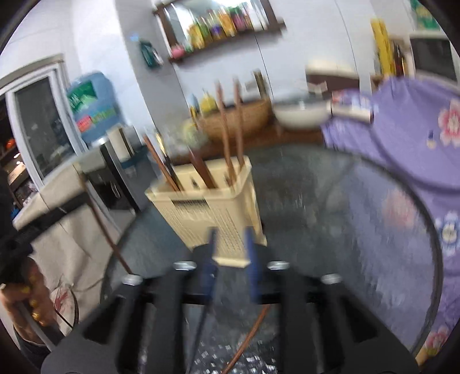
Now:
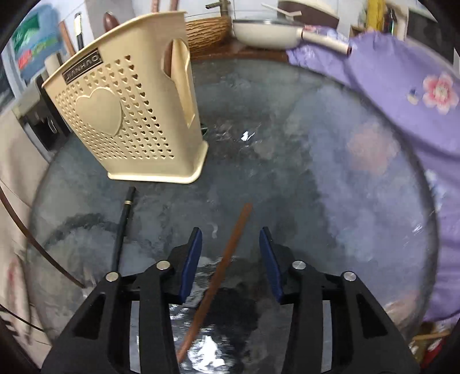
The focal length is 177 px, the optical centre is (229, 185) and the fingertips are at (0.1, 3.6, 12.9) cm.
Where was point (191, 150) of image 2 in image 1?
[257, 244]
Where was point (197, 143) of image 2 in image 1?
[260, 237]
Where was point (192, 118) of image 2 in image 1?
[258, 226]
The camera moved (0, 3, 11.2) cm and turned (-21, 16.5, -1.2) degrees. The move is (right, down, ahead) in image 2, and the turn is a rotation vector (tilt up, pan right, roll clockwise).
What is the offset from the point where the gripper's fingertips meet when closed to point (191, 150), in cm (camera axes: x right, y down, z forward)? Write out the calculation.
In image 1: (257, 244)
Lens distortion: too large to triangulate
Depth by eye ≈ 16.0 cm
Right of the camera ≈ -3.6 cm
Down from the camera ≈ -3.3 cm
Offset = (right, down, depth) − fingertips = (-3.6, -3.3, 16.0) − (0.1, 3.6, 12.9) = (-3.7, -6.9, 3.1) cm
If I closed now, would that point be between the fingertips? no
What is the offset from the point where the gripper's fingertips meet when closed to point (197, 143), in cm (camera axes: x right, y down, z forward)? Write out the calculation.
In image 1: (260, 237)
Lens distortion: too large to triangulate
Depth by eye ≈ 17.7 cm
Right of the camera ≈ -3.3 cm
Down from the camera ≈ -4.4 cm
Offset = (right, down, depth) − fingertips = (-3.3, -4.4, 17.7) − (0.1, 3.6, 12.9) = (-3.4, -8.0, 4.8) cm
If I closed now, would that point be between the fingertips? no
